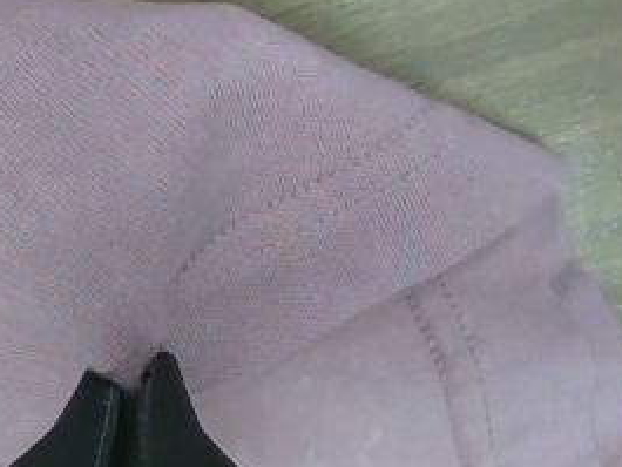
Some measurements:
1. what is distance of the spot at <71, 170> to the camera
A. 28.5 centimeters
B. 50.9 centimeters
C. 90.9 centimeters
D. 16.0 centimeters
D. 16.0 centimeters
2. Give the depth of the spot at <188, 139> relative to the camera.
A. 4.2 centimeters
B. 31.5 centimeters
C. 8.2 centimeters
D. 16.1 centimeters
D. 16.1 centimeters
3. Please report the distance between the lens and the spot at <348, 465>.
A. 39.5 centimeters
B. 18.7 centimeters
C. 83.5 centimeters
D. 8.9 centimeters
B. 18.7 centimeters
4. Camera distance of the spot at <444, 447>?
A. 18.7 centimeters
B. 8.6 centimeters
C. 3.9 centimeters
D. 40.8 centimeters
A. 18.7 centimeters
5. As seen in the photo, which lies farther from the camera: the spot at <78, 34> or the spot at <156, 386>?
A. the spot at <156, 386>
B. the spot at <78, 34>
B. the spot at <78, 34>
